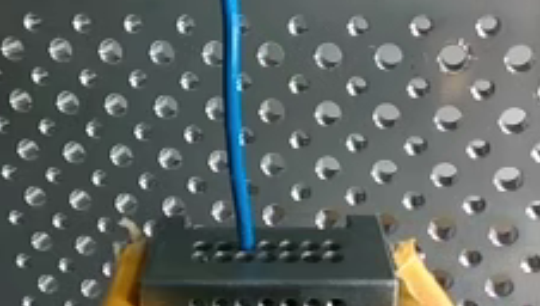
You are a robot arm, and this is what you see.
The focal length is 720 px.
Question: What is the distance between the camera and point (197, 280)?
A: 7 cm
B: 11 cm
Answer: B

Question: Tell me which of point (364, 185) and point (68, 261) sits nearer to the lens.
A: point (364, 185)
B: point (68, 261)
Answer: A

Question: How distant is point (44, 115) from point (68, 261)?
A: 6 cm
B: 10 cm
Answer: A

Question: Which sits in front relative to the camera, point (163, 99) or point (27, 266)?
A: point (163, 99)
B: point (27, 266)
Answer: A

Question: Can you measure point (163, 99) to point (197, 280)?
A: 3 cm
B: 16 cm
C: 7 cm
D: 2 cm
Answer: B

Question: How far away from the viewer does point (44, 115) sit?
A: 43 cm
B: 28 cm
Answer: B

Question: I want to know how far point (48, 187) is from point (364, 185).
A: 19 cm
B: 13 cm
C: 29 cm
Answer: B

Question: Is point (48, 187) less than 56 cm out from the lens?
A: Yes
B: No
Answer: A

